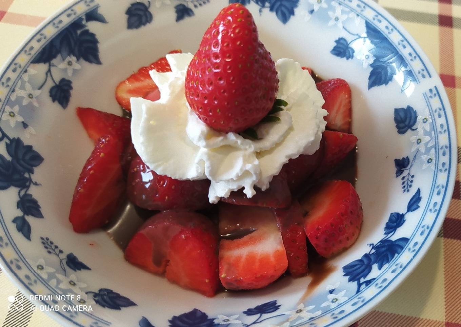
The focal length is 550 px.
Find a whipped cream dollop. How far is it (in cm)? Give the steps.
Location: (225, 150)
Opposite edges: (132, 138), (324, 128)
Apparent size = sqrt((324 - 132)^2 + (138 - 128)^2) = 192 px
Actual size ≈ 7.6 cm
Depth = focal length * actual size / apparent size = 550 * 7.6 / 192 = 21.8 cm
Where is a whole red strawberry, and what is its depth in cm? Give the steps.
Location: (231, 73)
Opposite edges: (229, 131), (234, 3)
Apparent size = sqrt((234 - 229)^2 + (131 - 3)^2) = 128 px
Actual size ≈ 4.6 cm
Depth = focal length * actual size / apparent size = 550 * 4.6 / 128 = 19.8 cm
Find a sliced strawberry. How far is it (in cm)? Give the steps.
Location: (98, 187)
Opposite edges: (84, 231), (113, 136)
Apparent size = sqrt((113 - 84)^2 + (231 - 136)^2) = 99 px
Actual size ≈ 4.2 cm
Depth = focal length * actual size / apparent size = 550 * 4.2 / 99 = 23.3 cm
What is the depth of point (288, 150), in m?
0.217
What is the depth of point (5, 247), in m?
0.202
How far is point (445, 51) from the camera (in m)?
0.296
